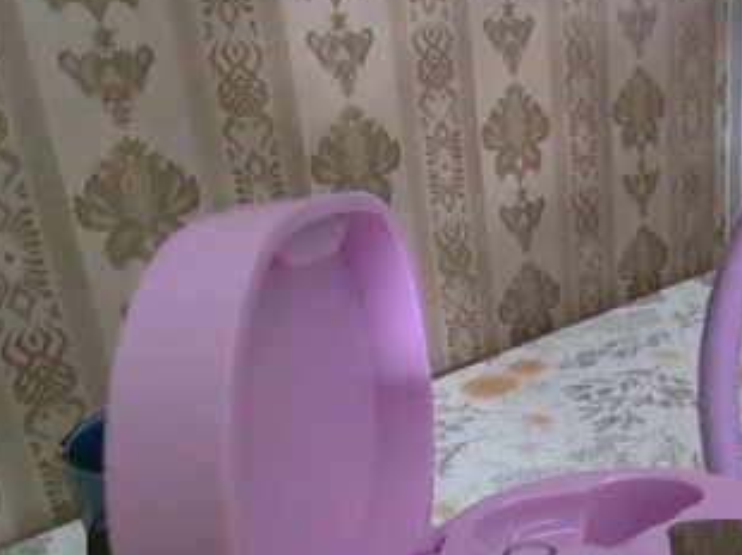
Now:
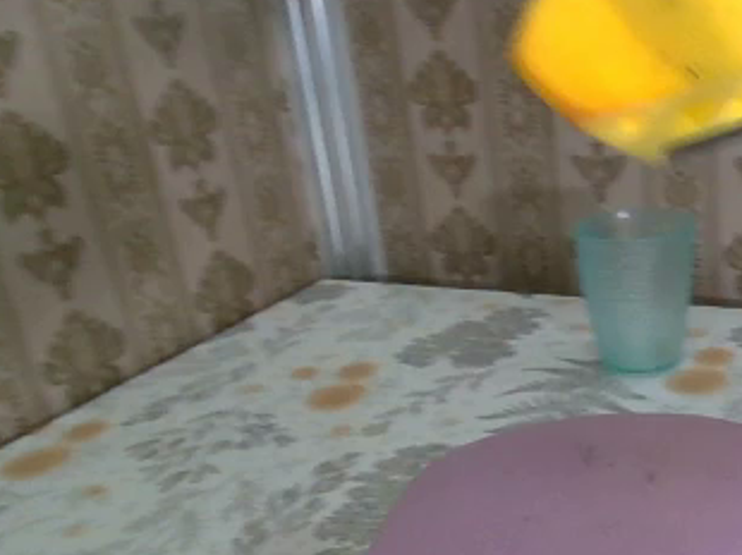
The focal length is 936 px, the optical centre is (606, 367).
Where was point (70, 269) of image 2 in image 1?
[533, 225]
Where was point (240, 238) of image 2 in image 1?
[663, 216]
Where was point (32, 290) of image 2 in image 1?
[503, 239]
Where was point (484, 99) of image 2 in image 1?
out of view
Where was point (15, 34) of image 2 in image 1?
[532, 19]
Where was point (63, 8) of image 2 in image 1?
out of view
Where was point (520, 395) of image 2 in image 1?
out of view
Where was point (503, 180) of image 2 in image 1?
out of view
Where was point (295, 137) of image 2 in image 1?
[724, 129]
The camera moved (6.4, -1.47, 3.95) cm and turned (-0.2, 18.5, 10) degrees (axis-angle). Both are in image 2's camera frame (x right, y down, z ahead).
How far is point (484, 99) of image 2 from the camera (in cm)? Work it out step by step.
In image 1: out of view, so can't triangulate
Depth ~ 79.5 cm
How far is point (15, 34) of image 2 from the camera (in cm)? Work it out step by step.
In image 1: (532, 19)
Lens distortion: too large to triangulate
Depth ~ 59.0 cm
